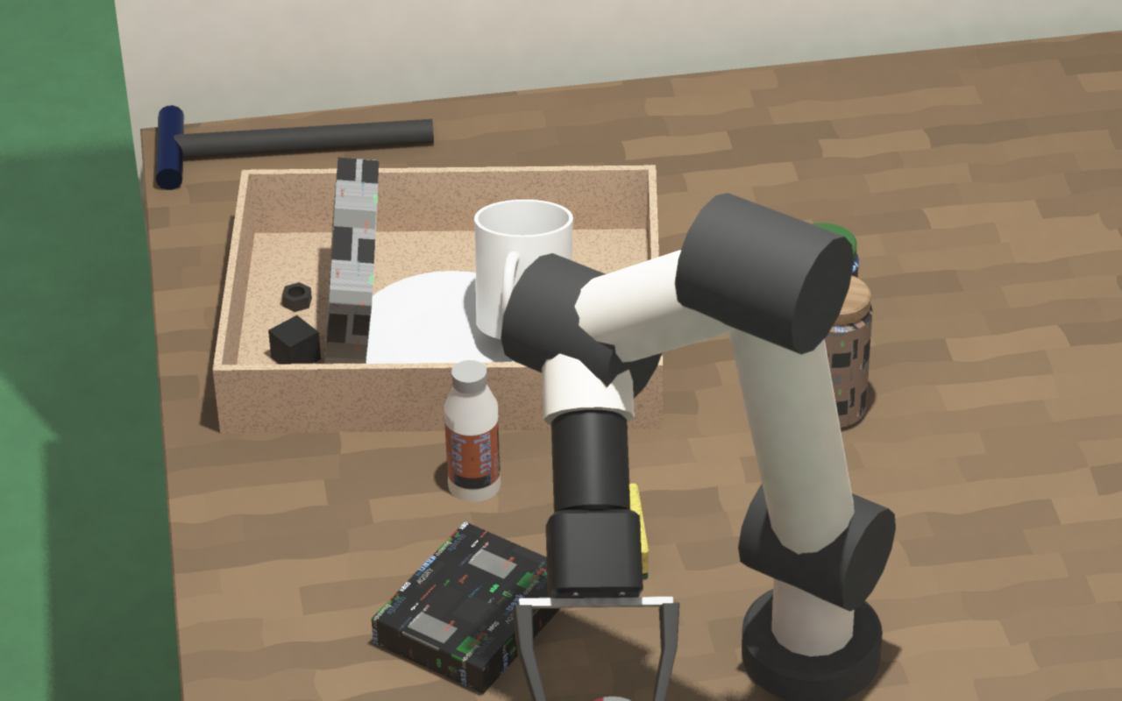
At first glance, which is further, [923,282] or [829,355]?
[923,282]

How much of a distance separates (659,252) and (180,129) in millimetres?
518

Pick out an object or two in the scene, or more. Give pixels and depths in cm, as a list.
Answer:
- nut [296,297]: 281.2 cm
- block [294,343]: 272.9 cm

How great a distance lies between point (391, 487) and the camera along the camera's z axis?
8.626 ft

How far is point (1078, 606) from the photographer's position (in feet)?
8.206

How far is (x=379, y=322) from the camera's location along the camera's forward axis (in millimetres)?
2785

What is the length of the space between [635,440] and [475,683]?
337 millimetres

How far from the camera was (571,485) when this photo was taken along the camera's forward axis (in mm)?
2179

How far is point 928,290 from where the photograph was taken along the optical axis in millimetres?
2831

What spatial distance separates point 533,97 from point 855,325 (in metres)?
0.611

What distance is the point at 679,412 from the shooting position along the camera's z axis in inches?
106.33

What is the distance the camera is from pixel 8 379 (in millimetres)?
3834

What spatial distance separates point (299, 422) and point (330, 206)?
0.294m

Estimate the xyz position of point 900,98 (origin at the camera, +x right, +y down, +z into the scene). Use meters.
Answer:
(0.352, -0.261, 3.075)

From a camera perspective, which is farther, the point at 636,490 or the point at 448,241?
the point at 448,241

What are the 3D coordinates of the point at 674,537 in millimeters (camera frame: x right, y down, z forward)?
(98, 162, 2574)

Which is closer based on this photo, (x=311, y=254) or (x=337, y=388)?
(x=337, y=388)

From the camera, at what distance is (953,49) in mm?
3142
